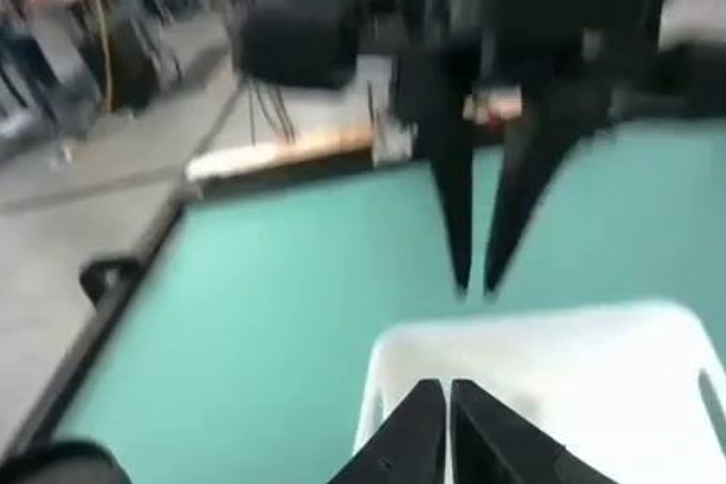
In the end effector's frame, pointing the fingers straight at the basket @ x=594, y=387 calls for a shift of 12 cm right and 12 cm down.
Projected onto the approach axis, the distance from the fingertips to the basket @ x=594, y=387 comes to 23 cm.
